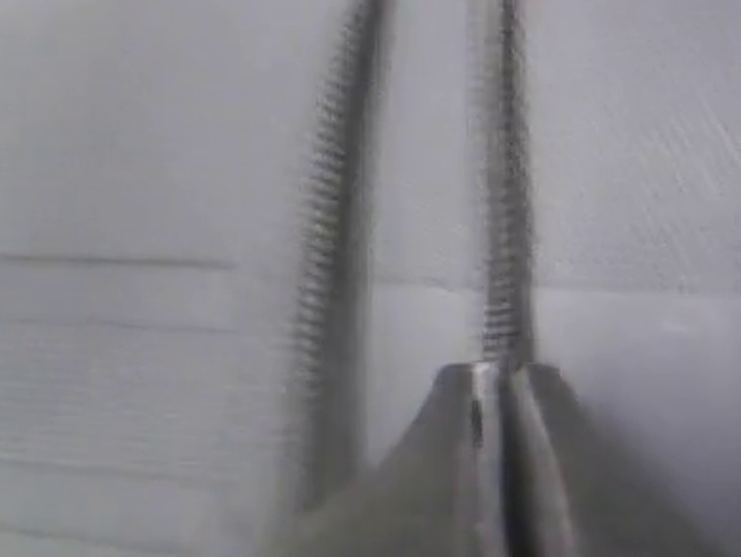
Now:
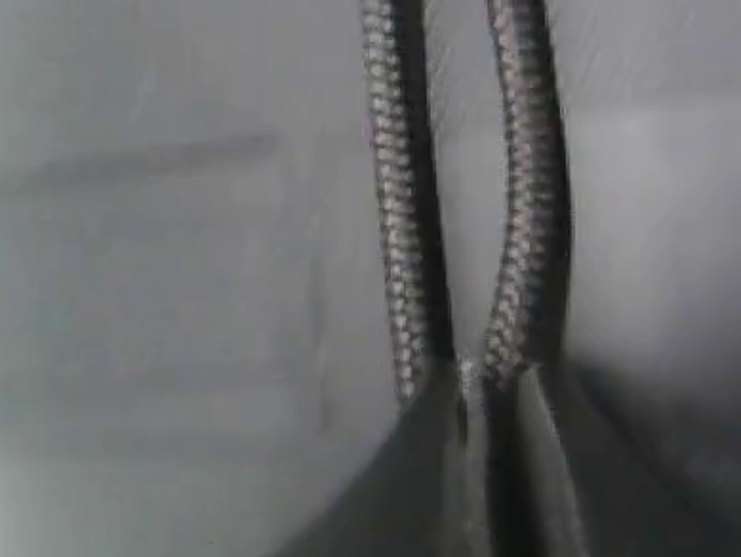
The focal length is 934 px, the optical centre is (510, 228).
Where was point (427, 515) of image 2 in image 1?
on the gripper
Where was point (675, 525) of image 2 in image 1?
on the gripper
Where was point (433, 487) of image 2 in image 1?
on the gripper
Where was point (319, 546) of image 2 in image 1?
on the gripper
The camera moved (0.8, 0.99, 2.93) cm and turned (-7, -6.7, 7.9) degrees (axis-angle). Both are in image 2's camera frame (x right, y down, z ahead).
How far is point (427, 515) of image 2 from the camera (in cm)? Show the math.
Match in image 1: it moves with the camera, so can't triangulate
Depth ≈ 7.8 cm
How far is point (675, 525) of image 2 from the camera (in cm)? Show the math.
Match in image 1: it moves with the camera, so can't triangulate
Depth ≈ 7.9 cm
